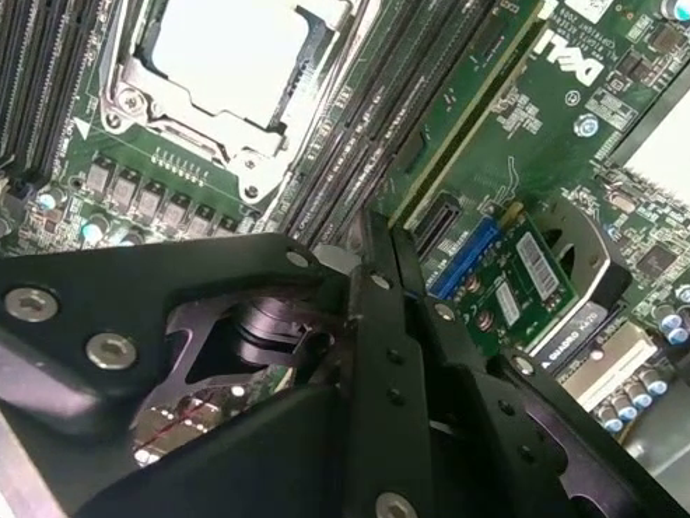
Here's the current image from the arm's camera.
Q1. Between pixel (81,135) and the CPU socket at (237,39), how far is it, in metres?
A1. 0.073 metres or so.

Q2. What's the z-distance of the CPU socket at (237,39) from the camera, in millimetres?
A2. It's about 181 millimetres away.

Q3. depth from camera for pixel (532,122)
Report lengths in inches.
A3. About 7.8 inches from the camera.

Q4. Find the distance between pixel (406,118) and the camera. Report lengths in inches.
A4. 7.7 inches or so.

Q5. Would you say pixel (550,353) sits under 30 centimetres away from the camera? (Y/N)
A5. Y

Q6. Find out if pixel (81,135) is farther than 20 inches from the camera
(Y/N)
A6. N

